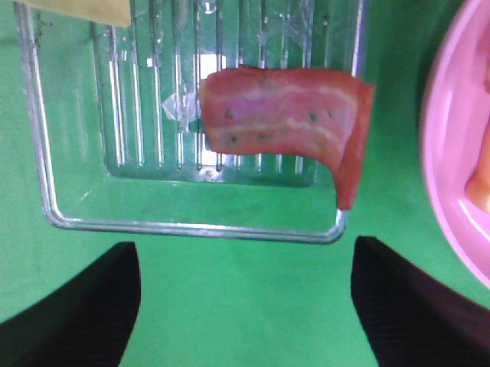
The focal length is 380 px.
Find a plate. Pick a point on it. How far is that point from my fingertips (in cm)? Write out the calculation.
Where the fingertips would meet: at (243, 265), depth ≈ 12.1 cm
Plate: at (456, 99), depth ≈ 18.3 cm
Forward = object depth - fingertip depth = 18.3 - 12.1 = 6.2 cm
Right of the fingertips ≈ 10.2 cm
Down from the fingertips ≈ -6.4 cm
Total distance = √(forward² + right² + down²) = √(6.2² + 10.2² + (-6.4)²) = 13.5 cm
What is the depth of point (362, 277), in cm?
11.2
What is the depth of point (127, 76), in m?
0.198
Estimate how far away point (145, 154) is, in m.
0.209
